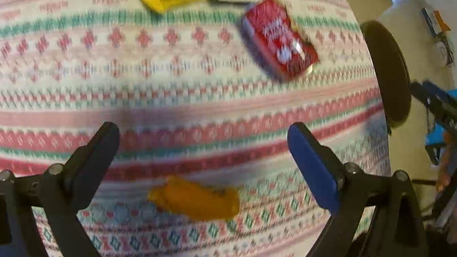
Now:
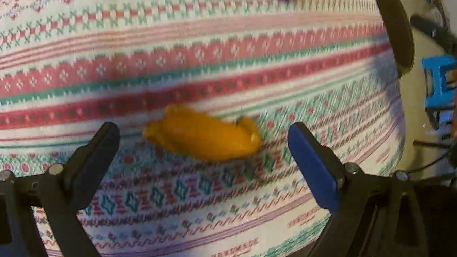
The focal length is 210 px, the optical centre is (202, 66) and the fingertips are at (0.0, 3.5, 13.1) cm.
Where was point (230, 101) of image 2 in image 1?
[220, 174]
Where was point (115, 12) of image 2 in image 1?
[127, 93]
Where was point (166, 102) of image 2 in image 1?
[168, 173]
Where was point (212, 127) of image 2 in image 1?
[203, 194]
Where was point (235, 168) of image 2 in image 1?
[220, 224]
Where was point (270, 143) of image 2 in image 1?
[251, 206]
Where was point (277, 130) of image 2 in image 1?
[258, 196]
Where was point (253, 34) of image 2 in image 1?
[245, 117]
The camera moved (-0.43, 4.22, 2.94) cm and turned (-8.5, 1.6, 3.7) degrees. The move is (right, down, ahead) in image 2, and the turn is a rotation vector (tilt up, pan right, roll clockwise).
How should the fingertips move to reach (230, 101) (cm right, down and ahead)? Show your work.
Same point in image 1: (220, 174)
Lens distortion: too large to triangulate
Estimated depth ≈ 15.0 cm
Right of the camera = (x − centre x) × depth ÷ focal length = (230 − 202) × 15.0 ÷ 210 = 2.0 cm
Down from the camera = (y − centre y) × depth ÷ focal length = (101 − 66) × 15.0 ÷ 210 = 2.5 cm
Offset = (right, down, depth) − fingertips = (2.0, 2.5, 15.0) − (0.0, 3.5, 13.1) = (2.0, -1.0, 1.9) cm
Would closing now pinch that exact spot? no
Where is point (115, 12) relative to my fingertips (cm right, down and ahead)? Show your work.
Same point in image 1: (127, 93)
Lens distortion: too large to triangulate
Estimated depth ≈ 14.4 cm
Right of the camera ≈ -6.5 cm
Down from the camera ≈ -4.1 cm
Offset = (right, down, depth) − fingertips = (-6.5, -4.1, 14.4) − (0.0, 3.5, 13.1) = (-6.5, -7.6, 1.3) cm
Would closing now pinch that exact spot? no
